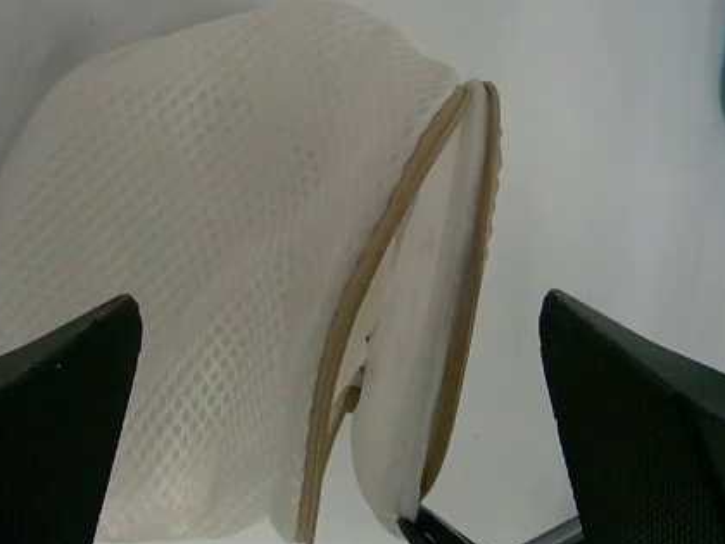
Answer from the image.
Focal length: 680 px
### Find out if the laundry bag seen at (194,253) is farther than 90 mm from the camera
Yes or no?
Yes.

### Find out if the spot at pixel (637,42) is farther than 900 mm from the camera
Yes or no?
No.

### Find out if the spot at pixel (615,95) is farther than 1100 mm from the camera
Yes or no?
No.

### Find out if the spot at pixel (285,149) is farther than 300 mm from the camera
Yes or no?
No.

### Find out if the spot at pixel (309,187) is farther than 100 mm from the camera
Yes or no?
Yes.

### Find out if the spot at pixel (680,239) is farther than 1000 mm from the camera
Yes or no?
No.

